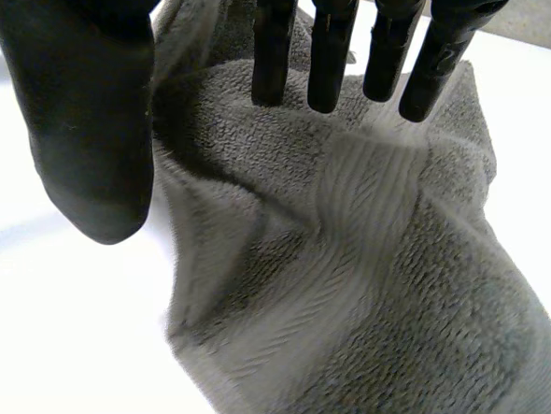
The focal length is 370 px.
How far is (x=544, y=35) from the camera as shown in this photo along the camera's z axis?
60.7 centimetres

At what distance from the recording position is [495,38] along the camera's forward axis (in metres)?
0.625

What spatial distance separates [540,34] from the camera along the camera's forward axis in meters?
0.611

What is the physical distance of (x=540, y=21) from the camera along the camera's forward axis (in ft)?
1.985

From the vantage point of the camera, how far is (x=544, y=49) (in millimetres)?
585
